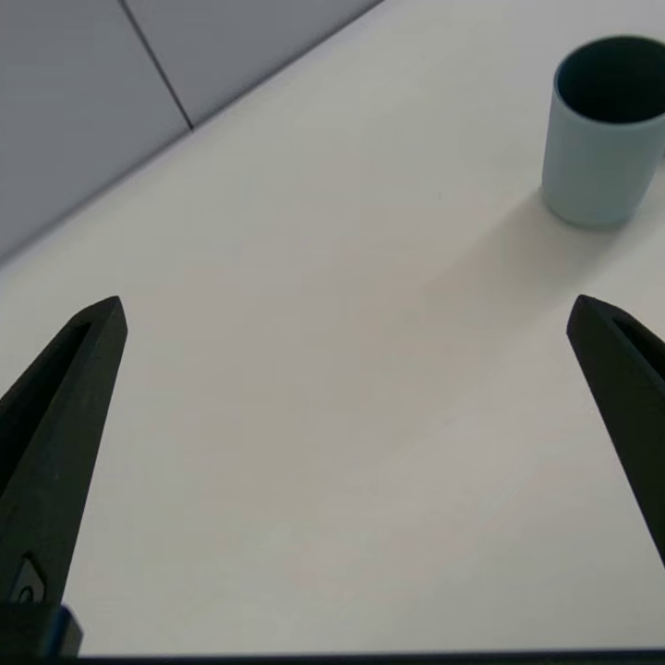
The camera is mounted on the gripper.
If the photo were rotated a quarter turn counterclockwise, would the light blue cup end up nearer the bottom or top? top
If you cut the picture in two and binned the half without the light blue cup, which half, right or left, did you bin? left
